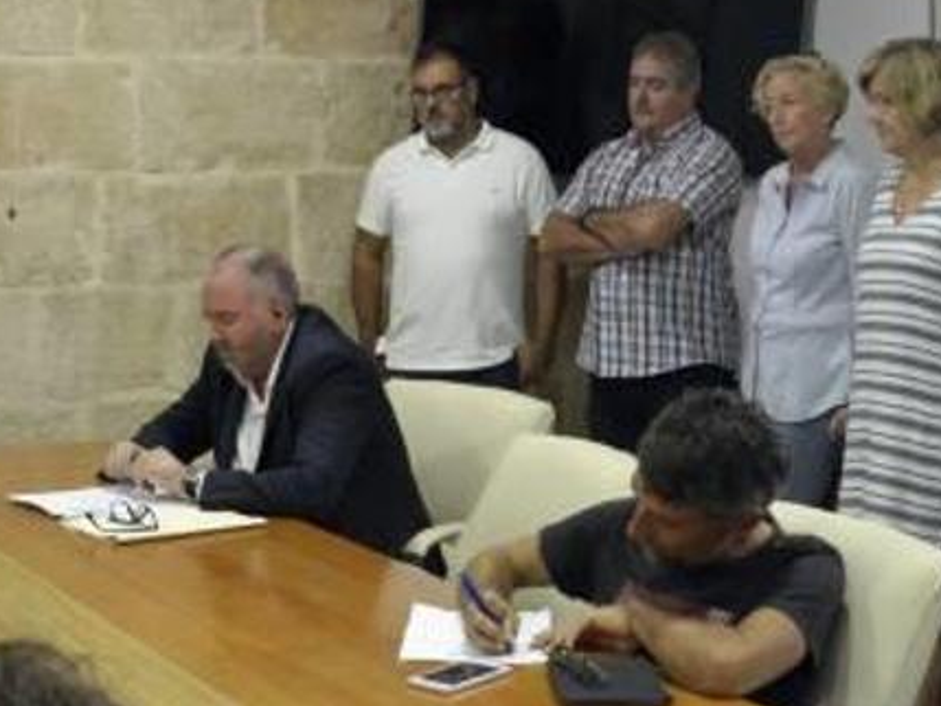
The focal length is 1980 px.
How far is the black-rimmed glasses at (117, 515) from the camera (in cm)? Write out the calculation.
Edges: (84, 516), (157, 514)
Actual size ≈ 12.7 cm
Apparent size = sqrt((157 - 84)^2 + (516 - 514)^2) = 73 px
Depth = focal length * actual size / apparent size = 1980 * 12.7 / 73 = 344.5 cm
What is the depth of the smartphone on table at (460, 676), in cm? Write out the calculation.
Edges: (413, 686), (512, 666)
Actual size ≈ 12.6 cm
Apparent size = sqrt((512 - 413)^2 + (686 - 666)^2) = 101 px
Depth = focal length * actual size / apparent size = 1980 * 12.6 / 101 = 247.0 cm
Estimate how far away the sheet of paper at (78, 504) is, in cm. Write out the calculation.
Edges: (12, 502), (133, 492)
Actual size ≈ 22.0 cm
Apparent size = sqrt((133 - 12)^2 + (502 - 492)^2) = 121 px
Depth = focal length * actual size / apparent size = 1980 * 22.0 / 121 = 360.0 cm
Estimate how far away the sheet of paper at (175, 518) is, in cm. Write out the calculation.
Edges: (59, 522), (266, 522)
Actual size ≈ 35.6 cm
Apparent size = 266 - 59 = 207 px
Depth = focal length * actual size / apparent size = 1980 * 35.6 / 207 = 340.5 cm
